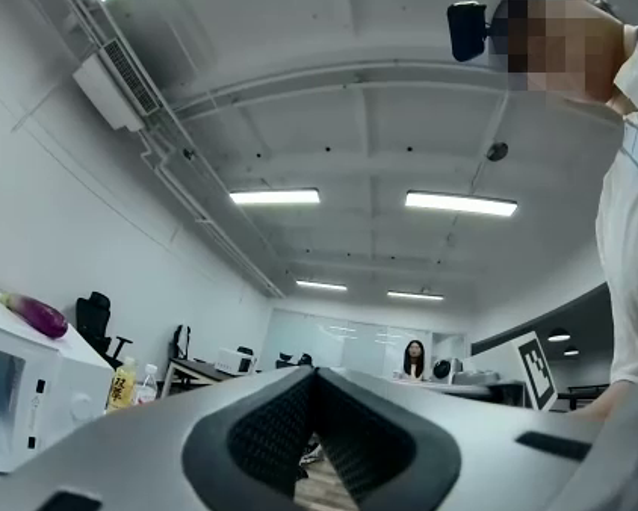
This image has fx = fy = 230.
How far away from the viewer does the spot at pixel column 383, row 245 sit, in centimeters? In this image, the depth of the spot at pixel column 383, row 245 is roughly 467.2 centimeters.
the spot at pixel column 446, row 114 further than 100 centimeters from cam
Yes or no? yes
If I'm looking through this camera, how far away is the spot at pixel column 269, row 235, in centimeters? The spot at pixel column 269, row 235 is at a depth of 515.2 centimeters.
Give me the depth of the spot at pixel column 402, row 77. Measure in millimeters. The z-distance from the camera to the spot at pixel column 402, row 77 is 1794 millimeters.
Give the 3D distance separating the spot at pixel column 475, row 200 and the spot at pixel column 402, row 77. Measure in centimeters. The Euclidean distance from the spot at pixel column 475, row 200 to the spot at pixel column 402, row 77 measures 137.1 centimeters.
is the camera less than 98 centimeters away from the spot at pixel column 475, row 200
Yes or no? no
